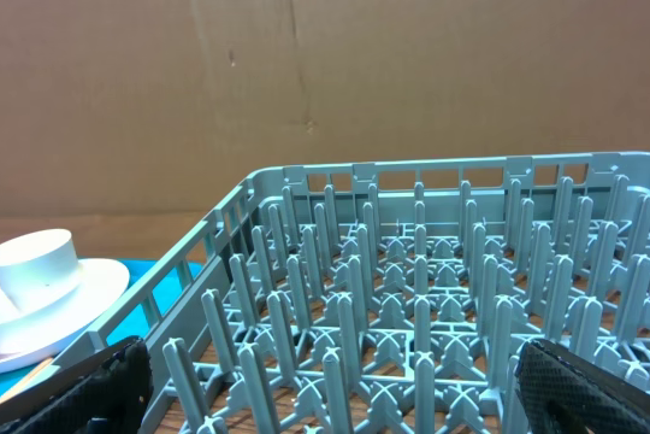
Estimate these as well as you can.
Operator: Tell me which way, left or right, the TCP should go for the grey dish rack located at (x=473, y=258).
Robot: From what I can see, right.
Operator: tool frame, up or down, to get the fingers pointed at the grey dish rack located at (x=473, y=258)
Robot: The gripper should go down.
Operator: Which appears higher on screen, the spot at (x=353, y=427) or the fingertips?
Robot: In the shot, the fingertips appear higher than the spot at (x=353, y=427).
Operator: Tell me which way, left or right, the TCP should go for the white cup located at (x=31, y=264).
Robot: From what I can see, left.
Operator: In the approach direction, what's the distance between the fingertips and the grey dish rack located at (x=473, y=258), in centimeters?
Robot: 27.2 cm forward.
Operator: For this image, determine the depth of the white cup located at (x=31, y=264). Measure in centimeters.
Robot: 37.5 cm from the camera.
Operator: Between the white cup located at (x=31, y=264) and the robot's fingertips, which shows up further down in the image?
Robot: In the image, the robot's fingertips appear further down.
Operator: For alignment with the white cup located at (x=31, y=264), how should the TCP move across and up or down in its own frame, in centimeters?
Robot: Move the gripper 29.5 cm left and 12.8 cm down.
